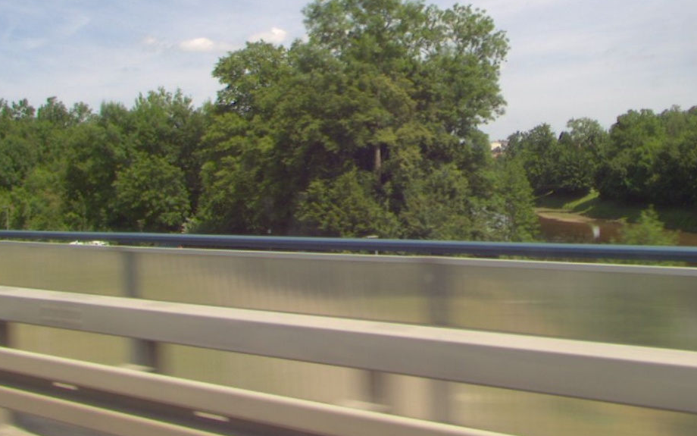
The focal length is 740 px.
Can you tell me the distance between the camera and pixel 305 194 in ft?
147

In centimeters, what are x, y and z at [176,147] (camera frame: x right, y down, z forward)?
(-1654, -655, 7210)

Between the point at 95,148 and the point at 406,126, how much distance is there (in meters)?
39.5

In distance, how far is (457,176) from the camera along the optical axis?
48.9m

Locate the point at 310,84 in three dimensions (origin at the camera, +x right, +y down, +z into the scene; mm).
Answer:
(-2364, -7886, 45703)

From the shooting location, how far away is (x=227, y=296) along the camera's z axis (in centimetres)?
466

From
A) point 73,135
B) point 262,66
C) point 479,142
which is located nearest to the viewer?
point 479,142

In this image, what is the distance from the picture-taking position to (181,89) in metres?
76.1

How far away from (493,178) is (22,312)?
49200 mm

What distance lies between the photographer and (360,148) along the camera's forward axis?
180ft

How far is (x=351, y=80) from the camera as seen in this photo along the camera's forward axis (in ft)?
148

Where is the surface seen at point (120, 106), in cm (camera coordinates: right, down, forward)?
(-2189, -1037, 7232)

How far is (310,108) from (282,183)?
18.6ft

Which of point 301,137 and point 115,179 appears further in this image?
point 115,179

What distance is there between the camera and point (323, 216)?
148 ft

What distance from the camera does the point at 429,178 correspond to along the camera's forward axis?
48348 millimetres

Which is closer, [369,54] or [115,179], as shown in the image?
[369,54]

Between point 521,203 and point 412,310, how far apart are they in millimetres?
61502

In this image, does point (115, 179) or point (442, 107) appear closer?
point (442, 107)

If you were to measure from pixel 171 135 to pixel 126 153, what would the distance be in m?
4.60

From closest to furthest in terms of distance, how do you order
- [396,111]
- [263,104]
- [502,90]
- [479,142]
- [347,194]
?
[347,194] < [396,111] < [479,142] < [263,104] < [502,90]

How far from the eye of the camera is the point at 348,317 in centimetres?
425

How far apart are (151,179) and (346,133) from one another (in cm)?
2775
